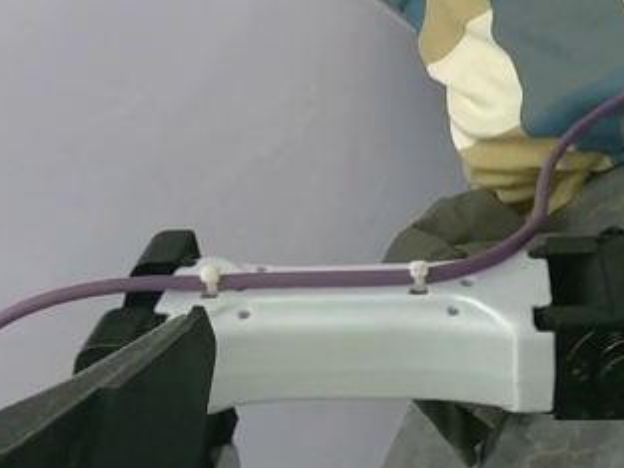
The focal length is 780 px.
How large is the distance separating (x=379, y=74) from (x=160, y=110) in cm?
29.1

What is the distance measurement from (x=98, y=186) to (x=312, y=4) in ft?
1.189

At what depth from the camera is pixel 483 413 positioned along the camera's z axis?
0.676 metres

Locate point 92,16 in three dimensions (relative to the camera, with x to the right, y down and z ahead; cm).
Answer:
(-24.9, -25.2, 94.5)

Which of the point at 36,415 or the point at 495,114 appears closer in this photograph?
the point at 36,415

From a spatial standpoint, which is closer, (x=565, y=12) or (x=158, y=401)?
(x=158, y=401)

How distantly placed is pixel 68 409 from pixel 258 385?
265 millimetres

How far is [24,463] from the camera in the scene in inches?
3.48

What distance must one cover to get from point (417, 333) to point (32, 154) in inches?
26.51

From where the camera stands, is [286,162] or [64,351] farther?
[286,162]

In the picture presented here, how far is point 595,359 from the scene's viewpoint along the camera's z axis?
0.314 metres

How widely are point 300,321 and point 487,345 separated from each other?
0.083 m

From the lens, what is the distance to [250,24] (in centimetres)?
100.4

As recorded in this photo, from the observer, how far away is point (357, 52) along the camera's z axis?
41.06 inches

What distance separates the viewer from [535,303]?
0.329m

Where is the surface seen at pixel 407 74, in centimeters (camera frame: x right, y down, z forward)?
(13.2, -21.8, 105.9)

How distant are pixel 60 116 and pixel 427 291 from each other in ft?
2.209

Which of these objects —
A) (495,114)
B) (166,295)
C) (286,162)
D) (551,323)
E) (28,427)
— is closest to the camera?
(28,427)

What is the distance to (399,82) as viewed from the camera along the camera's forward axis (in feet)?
3.453

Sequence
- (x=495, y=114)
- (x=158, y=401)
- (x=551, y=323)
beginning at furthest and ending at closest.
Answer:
(x=495, y=114)
(x=551, y=323)
(x=158, y=401)

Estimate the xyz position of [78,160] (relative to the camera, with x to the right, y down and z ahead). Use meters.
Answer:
(-0.255, -0.083, 0.916)

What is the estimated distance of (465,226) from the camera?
2.474 ft

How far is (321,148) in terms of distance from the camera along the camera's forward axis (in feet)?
3.303
